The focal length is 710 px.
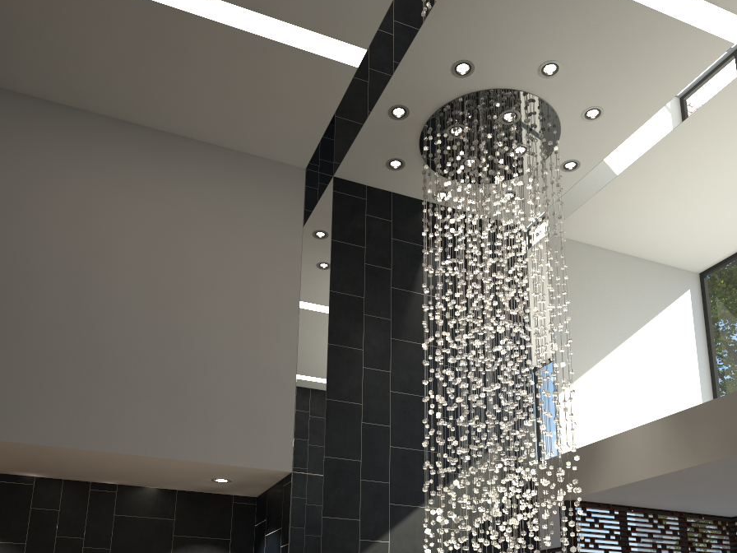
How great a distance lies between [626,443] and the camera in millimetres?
6477

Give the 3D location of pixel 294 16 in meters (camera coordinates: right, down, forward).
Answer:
(-0.57, -1.91, 6.04)

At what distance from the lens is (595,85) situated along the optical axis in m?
6.62

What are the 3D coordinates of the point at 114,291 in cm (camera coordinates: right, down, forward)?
(-219, 13, 625)

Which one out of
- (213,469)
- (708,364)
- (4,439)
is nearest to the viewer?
(4,439)

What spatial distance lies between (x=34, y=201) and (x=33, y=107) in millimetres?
914

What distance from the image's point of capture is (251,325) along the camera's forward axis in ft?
21.7

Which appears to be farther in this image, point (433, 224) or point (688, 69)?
point (433, 224)

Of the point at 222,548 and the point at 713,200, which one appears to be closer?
the point at 222,548

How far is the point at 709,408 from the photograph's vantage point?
573cm

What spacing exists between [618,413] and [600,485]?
1.45 metres

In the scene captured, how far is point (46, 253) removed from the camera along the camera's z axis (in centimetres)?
617

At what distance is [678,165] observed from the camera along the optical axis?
7521 millimetres

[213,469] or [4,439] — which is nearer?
[4,439]

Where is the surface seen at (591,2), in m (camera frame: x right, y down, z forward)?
(1.64, -1.95, 5.91)

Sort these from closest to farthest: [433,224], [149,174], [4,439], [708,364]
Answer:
[4,439] < [149,174] < [433,224] < [708,364]

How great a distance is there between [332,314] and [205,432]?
1.75 meters

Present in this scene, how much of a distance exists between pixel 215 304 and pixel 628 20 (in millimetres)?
4008

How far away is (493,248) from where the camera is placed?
8162mm

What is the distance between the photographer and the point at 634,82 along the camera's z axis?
6587 millimetres

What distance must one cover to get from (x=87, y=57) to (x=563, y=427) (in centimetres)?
563

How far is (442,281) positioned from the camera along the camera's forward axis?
7694 mm

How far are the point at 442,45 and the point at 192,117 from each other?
7.70 ft
